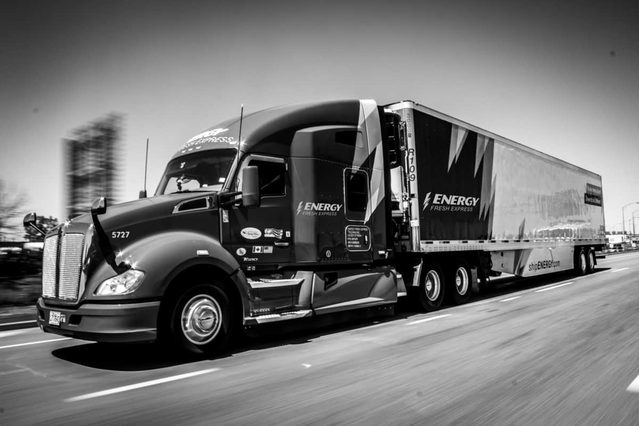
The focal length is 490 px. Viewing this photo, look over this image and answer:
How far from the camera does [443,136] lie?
1030cm

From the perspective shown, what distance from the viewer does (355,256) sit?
8258 mm

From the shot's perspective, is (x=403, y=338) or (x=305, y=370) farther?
(x=403, y=338)

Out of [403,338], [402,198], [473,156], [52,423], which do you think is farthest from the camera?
[473,156]

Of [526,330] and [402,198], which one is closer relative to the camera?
[526,330]

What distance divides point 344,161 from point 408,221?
6.76ft

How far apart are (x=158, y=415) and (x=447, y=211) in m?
7.75

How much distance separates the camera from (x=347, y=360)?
555 centimetres

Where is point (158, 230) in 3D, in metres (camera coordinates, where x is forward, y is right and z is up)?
(5.88, -1.91, -0.21)

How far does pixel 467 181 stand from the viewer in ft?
36.2

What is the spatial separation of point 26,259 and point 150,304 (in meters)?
8.85

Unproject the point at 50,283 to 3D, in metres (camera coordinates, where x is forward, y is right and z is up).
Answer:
(5.90, -3.21, -0.84)

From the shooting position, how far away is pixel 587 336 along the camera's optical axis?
655 centimetres

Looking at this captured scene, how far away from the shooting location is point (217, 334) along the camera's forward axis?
19.5 feet

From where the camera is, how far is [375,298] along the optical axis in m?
8.38

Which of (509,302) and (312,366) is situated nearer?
(312,366)

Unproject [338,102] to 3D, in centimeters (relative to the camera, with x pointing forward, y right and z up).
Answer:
(830, 32, 186)

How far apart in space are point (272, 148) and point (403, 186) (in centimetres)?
323

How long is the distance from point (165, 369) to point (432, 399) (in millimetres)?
2914

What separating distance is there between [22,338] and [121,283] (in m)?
3.50

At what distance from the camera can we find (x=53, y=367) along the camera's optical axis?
18.3 ft

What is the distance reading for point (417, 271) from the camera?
9.54 metres

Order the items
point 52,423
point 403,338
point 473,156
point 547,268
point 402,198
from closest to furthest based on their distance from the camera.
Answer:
point 52,423 → point 403,338 → point 402,198 → point 473,156 → point 547,268
